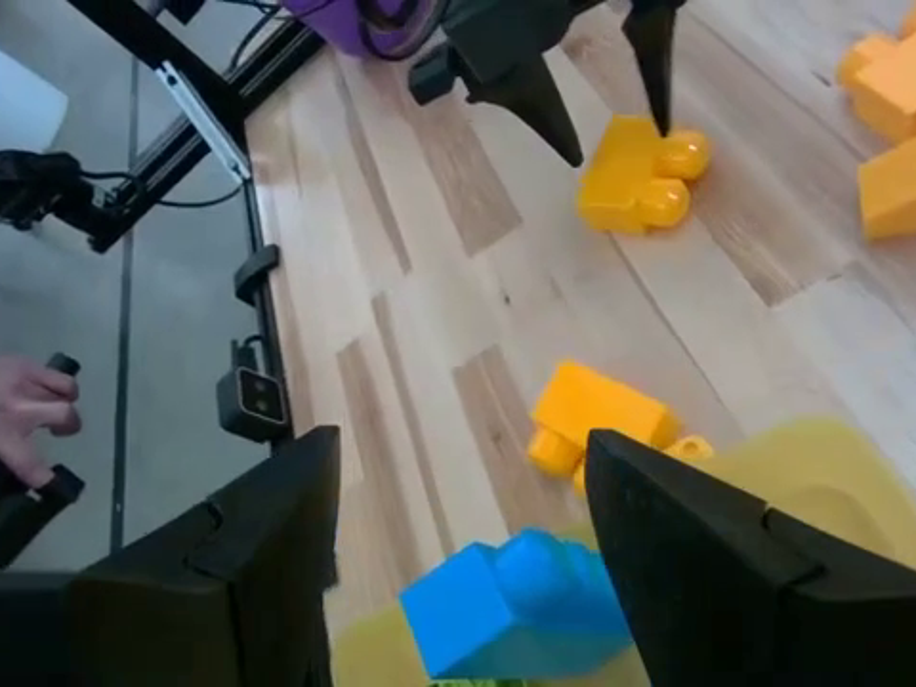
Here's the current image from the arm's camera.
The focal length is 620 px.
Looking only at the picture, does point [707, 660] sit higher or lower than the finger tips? lower
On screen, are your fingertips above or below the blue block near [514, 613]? above
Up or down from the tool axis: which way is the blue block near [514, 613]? down
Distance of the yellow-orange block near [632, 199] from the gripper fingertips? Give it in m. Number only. 0.293
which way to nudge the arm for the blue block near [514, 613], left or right right
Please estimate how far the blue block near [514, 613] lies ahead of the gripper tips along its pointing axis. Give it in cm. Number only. 6.4
